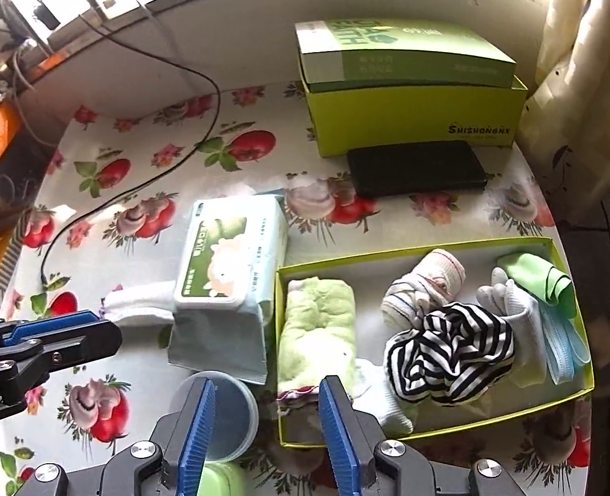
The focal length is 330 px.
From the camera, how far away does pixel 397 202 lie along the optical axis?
35.5cm

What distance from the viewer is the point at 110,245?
395mm

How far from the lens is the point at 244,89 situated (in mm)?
518

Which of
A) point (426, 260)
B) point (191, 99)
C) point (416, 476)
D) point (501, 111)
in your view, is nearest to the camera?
point (416, 476)

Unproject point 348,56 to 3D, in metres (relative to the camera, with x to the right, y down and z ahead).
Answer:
(0.049, -0.194, 0.292)

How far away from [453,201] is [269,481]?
338 millimetres

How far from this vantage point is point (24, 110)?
0.456m

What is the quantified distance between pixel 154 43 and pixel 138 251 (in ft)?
1.138

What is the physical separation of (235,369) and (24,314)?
386 mm

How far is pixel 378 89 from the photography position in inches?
12.73

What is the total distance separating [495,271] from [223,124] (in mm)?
428

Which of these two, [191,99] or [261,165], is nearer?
[261,165]

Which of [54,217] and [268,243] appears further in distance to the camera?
[54,217]

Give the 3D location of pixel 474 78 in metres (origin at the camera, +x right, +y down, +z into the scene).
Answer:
(0.193, -0.196, 0.302)

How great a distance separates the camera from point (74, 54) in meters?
0.405

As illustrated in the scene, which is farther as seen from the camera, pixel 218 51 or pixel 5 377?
pixel 218 51

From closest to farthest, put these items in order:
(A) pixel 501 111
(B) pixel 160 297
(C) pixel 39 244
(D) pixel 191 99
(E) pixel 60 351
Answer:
1. (E) pixel 60 351
2. (B) pixel 160 297
3. (A) pixel 501 111
4. (C) pixel 39 244
5. (D) pixel 191 99

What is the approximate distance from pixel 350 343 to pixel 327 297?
0.139ft

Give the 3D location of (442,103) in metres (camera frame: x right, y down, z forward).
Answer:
(0.162, -0.171, 0.335)

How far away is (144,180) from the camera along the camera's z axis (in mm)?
454

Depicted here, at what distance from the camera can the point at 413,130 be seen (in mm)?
373

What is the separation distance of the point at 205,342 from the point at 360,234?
0.612ft

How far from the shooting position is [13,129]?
1.447 feet
